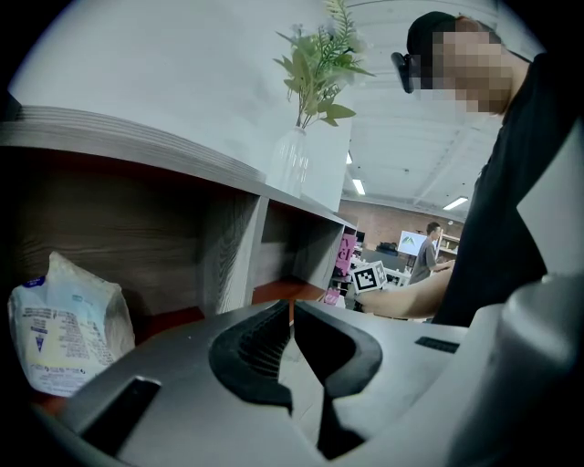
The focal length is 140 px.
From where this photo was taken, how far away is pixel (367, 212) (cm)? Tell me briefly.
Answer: 403.2 cm.
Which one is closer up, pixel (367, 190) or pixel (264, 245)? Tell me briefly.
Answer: That would be pixel (264, 245).
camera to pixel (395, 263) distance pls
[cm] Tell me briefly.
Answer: Roughly 195.8 cm from the viewpoint.
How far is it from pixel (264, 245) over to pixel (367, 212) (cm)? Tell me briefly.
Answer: Close to 450.4 cm.
